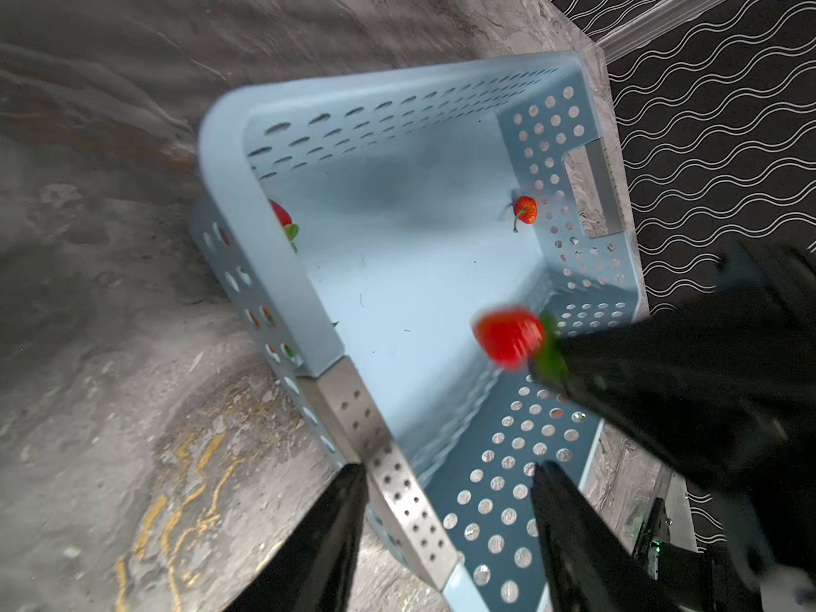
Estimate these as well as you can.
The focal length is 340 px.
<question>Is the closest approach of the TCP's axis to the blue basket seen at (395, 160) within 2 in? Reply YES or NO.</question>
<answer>NO</answer>
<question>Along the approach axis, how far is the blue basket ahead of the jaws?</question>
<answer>about 7 in</answer>
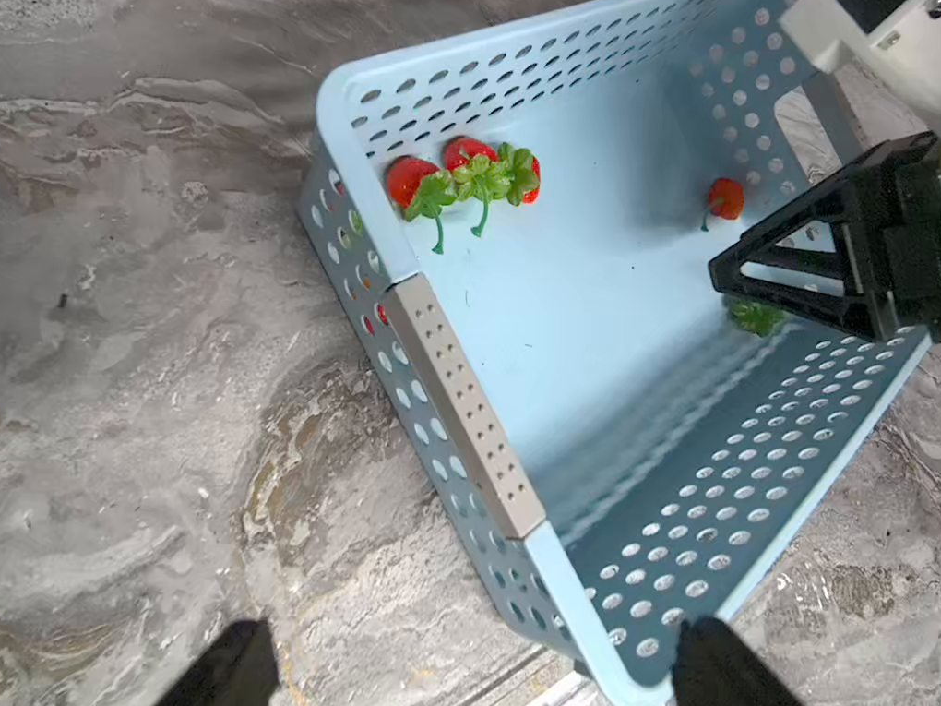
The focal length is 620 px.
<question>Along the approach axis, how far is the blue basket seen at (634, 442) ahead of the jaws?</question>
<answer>about 8 in</answer>
